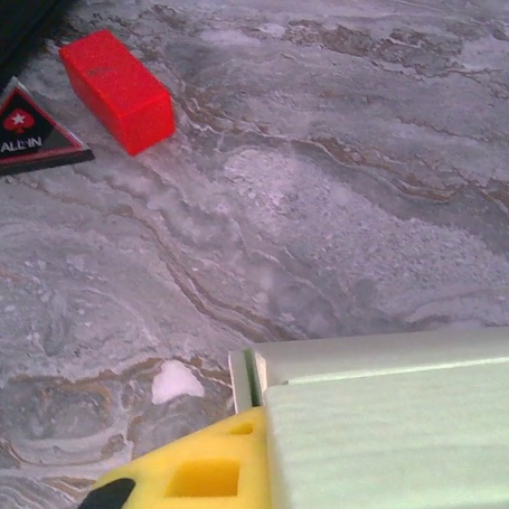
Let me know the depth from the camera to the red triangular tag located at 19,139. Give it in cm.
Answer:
22.6
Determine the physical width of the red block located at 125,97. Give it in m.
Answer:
0.037
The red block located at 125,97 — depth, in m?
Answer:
0.215
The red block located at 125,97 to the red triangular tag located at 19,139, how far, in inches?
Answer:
2.5
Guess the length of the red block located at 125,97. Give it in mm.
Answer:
66
